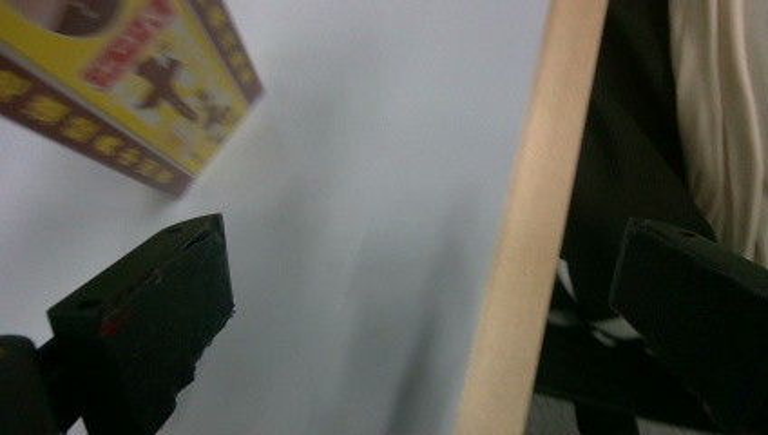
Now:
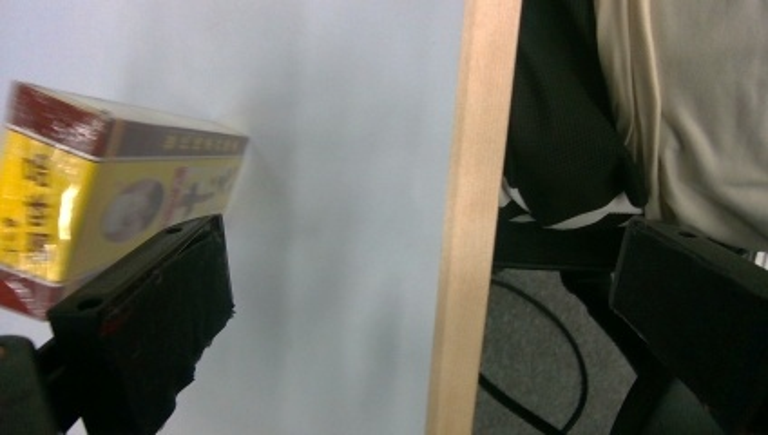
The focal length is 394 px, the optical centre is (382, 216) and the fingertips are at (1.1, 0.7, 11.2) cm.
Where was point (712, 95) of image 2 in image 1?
out of view
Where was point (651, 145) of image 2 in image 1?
[746, 226]
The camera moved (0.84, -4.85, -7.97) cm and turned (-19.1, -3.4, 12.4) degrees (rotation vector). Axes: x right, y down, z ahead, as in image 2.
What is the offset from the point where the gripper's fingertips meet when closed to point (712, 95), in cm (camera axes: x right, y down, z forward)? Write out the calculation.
Same point in image 1: out of view, so can't triangulate
Depth by eye ≈ 21.1 cm
Right of the camera ≈ 17.9 cm
Down from the camera ≈ -6.6 cm
Offset = (right, down, depth) - fingertips = (17.9, -6.6, 21.1) - (1.1, 0.7, 11.2) = (16.8, -7.3, 9.9) cm
Is that point where the fingertips would close? no
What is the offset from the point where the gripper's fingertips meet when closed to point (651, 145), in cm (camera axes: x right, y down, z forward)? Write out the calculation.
Same point in image 1: (746, 226)
Lens distortion: small
Corrected for the turn = (746, 226) rotated by (19.1, 3.4, -12.4) degrees = (805, -8)
Disparity in x = 805 - 651 = 154 px
Pixels from centre = 805 - 382 = 423 px
Depth = (focal length * move right - pixels from centre * move ahead) / disparity = (394 * 0.84 - 423 * (-7.97)) / 154 = (330.96 - (-3371.31)) / 154 = 3702.27 / 154 = 24.0 cm
Right of the camera ≈ 16.6 cm
Down from the camera ≈ -4.4 cm
Offset = (right, down, depth) - fingertips = (16.6, -4.4, 24.0) - (1.1, 0.7, 11.2) = (15.5, -5.1, 12.8) cm
Is that point where the fingertips would close? no
